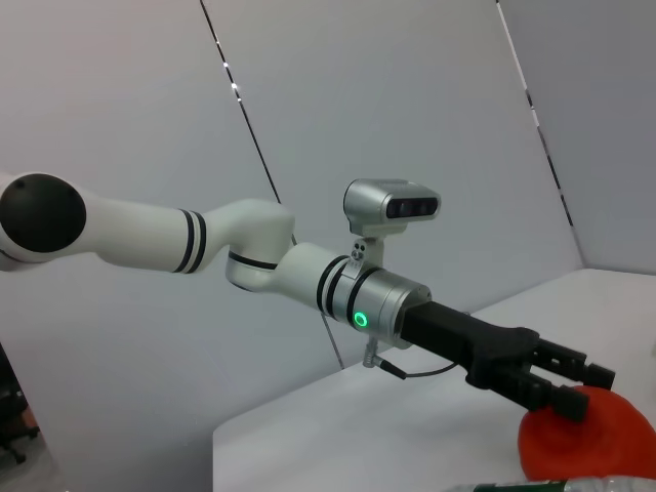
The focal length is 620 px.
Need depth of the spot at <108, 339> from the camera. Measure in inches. 33.4 inches
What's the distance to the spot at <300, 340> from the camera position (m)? 0.904 metres
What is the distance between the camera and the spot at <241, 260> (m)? 0.611 metres
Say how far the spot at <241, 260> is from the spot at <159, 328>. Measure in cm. 30.8 centimetres
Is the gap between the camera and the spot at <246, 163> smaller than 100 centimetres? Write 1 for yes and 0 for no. 1
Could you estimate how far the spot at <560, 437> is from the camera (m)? 0.435 metres
